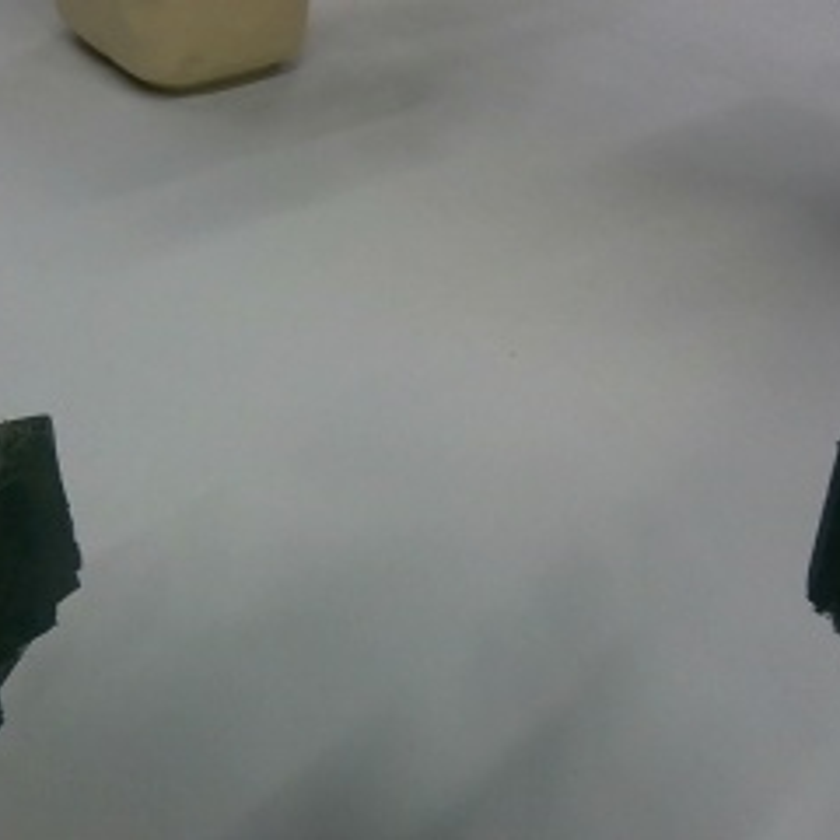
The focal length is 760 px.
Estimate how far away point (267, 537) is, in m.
0.170
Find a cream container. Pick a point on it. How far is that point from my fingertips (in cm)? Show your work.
Where the fingertips would meet: at (432, 471), depth ≈ 11.4 cm
Cream container: at (187, 40), depth ≈ 27.4 cm
Ahead = object depth - fingertip depth = 27.4 - 11.4 = 16.0 cm
Right of the fingertips ≈ -7.5 cm
Down from the fingertips ≈ -14.5 cm
Total distance = √(ahead² + right² + down²) = √(16.0² + (-7.5)² + (-14.5)²) = 22.9 cm
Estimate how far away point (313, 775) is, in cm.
13.8
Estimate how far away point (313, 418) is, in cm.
19.4
